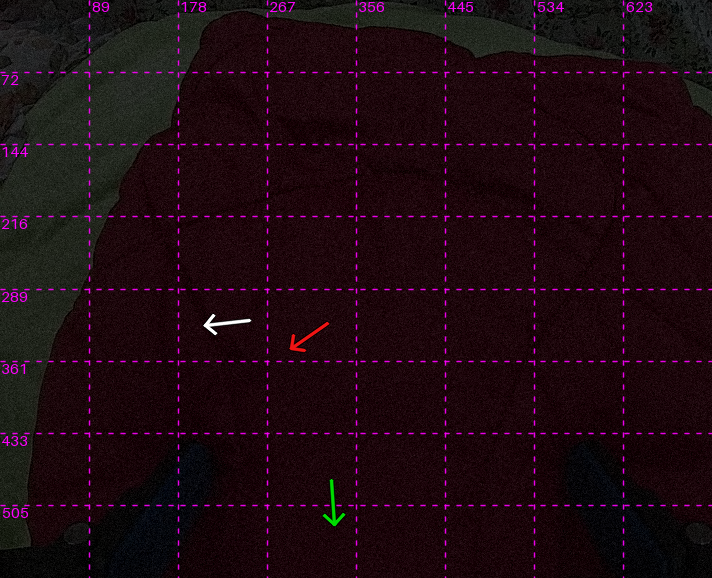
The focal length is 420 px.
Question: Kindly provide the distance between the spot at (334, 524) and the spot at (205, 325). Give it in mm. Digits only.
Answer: 61

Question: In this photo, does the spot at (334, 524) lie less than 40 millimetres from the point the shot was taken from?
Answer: Nope.

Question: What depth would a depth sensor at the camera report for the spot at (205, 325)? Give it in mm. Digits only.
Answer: 109

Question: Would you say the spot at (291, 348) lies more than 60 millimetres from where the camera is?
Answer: Yep.

